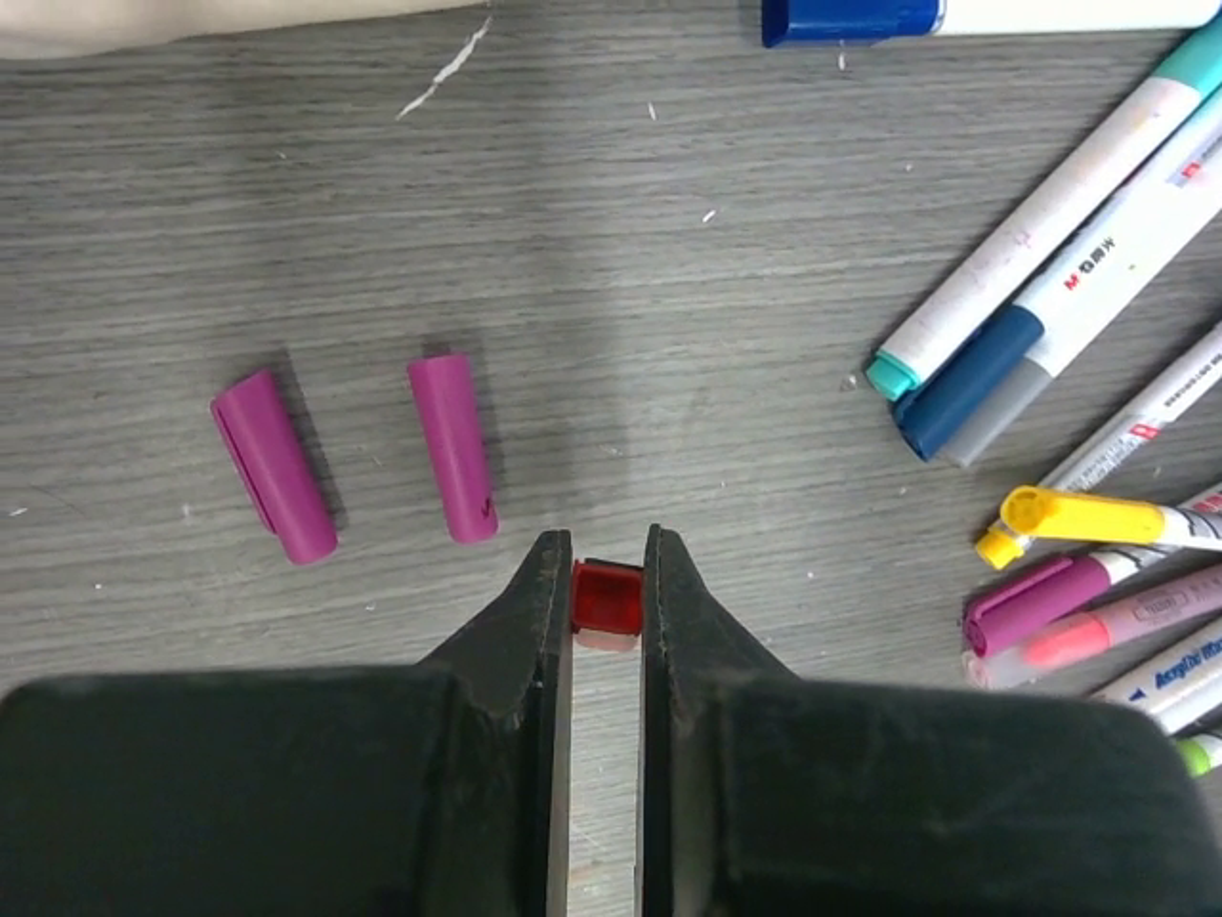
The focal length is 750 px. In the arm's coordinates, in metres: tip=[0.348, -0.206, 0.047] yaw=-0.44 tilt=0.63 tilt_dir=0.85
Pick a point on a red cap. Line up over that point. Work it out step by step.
Red cap: pixel (608, 597)
Spot straight below the gripper: (575, 497)
Error right in the picture: about -0.001 m
Error up in the picture: about -0.006 m
Picture right, in the arm's axes = (cos(yaw), sin(yaw)) = (cos(-0.44), sin(-0.44)) = (0.905, -0.426)
Picture up, in the arm's axes = (-sin(yaw), cos(yaw)) = (0.426, 0.905)
Move = error right * picture right + error up * picture up = -0.001 * (0.905, -0.426) + (-0.006) * (0.426, 0.905) = (-0.003, -0.005) m
Goal = tip + move = (0.348, -0.206) + (-0.003, -0.005) = (0.345, -0.211) m
Distance to move = sqrt((-0.003)^2 + (-0.005)^2) = 0.006 m
Lined up to begin with (within 0.02 m)? 0.006 < 0.02, so yes
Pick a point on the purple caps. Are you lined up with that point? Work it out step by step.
Purple caps: pixel (453, 446)
Spot straight below the gripper: (575, 497)
Error right in the picture: about -0.028 m
Error up in the picture: about 0.017 m
Picture right, in the arm's axes = (cos(yaw), sin(yaw)) = (cos(-0.44), sin(-0.44)) = (0.905, -0.426)
Picture up, in the arm's axes = (-sin(yaw), cos(yaw)) = (0.426, 0.905)
Move = error right * picture right + error up * picture up = -0.028 * (0.905, -0.426) + 0.017 * (0.426, 0.905) = (-0.018, 0.027) m
Goal = tip + move = (0.348, -0.206) + (-0.018, 0.027) = (0.330, -0.179) m
Distance to move = sqrt((-0.018)^2 + 0.027^2) = 0.032 m
Lined up (within 0.02 m)? 0.032 >= 0.02, so no
